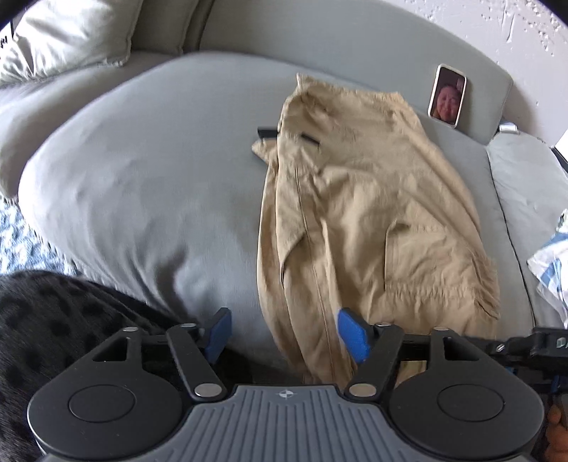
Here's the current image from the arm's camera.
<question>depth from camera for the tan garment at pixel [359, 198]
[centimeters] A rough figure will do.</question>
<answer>Roughly 25 centimeters from the viewpoint.</answer>
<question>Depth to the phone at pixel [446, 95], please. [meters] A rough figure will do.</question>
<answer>Approximately 0.50 meters.</answer>
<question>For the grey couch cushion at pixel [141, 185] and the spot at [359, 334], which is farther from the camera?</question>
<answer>Looks like the grey couch cushion at pixel [141, 185].</answer>
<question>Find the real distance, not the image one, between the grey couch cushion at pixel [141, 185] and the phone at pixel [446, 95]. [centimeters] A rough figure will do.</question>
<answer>I get 69 centimeters.</answer>
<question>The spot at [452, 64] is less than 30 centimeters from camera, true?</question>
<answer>Nope.</answer>
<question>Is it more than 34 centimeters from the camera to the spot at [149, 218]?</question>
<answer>Nope.</answer>
